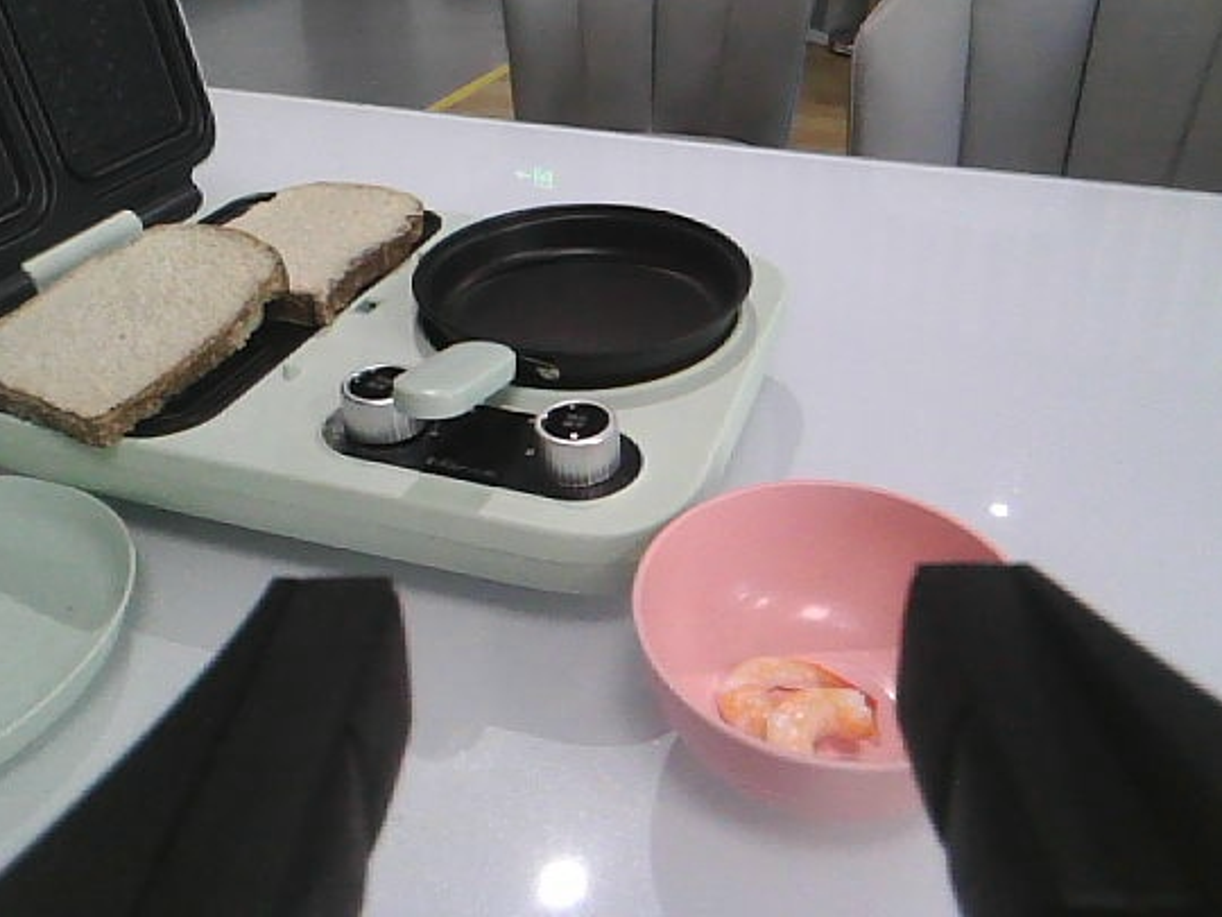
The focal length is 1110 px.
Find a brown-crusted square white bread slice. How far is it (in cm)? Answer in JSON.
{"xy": [93, 356], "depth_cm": 47.2}
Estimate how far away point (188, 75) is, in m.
0.659
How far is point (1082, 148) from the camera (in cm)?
125.4
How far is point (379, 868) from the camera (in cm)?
34.8
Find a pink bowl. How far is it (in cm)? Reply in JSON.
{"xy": [793, 567], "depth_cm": 41.3}
